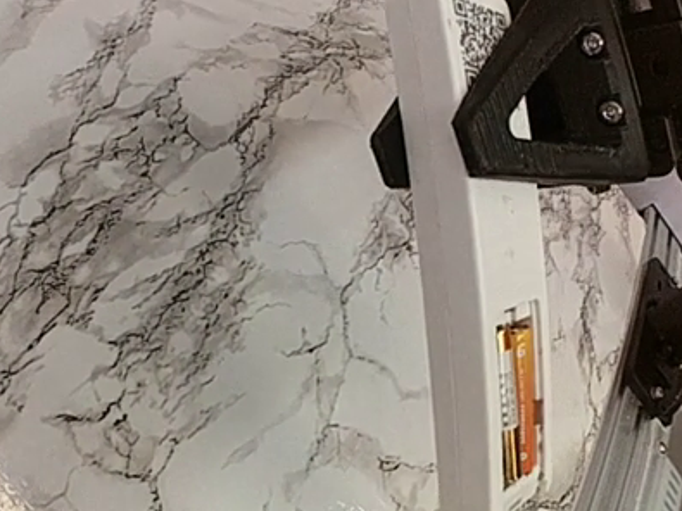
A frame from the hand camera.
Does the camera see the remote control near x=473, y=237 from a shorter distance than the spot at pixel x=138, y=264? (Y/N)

Y

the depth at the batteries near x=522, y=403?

Estimated at 15.1 cm.

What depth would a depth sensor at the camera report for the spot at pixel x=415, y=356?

That's 31.7 cm.

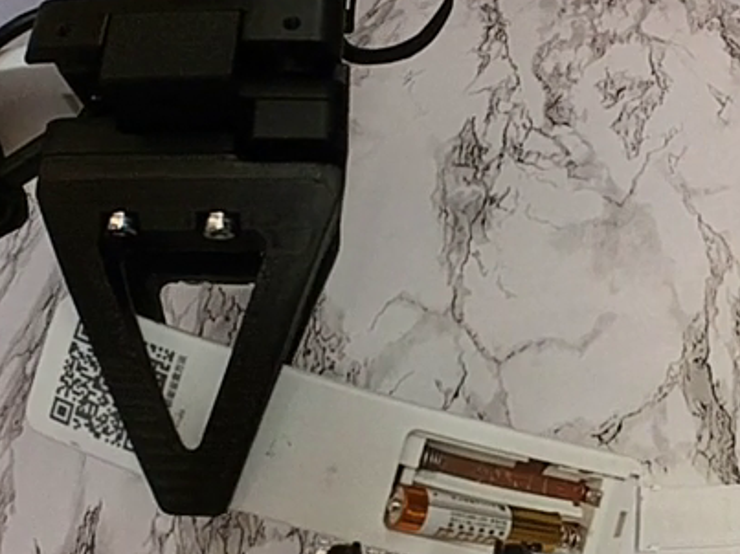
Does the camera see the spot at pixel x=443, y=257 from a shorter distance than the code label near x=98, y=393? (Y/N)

N

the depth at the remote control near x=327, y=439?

Estimated at 13.4 cm.

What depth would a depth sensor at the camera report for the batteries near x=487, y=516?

That's 13.3 cm.

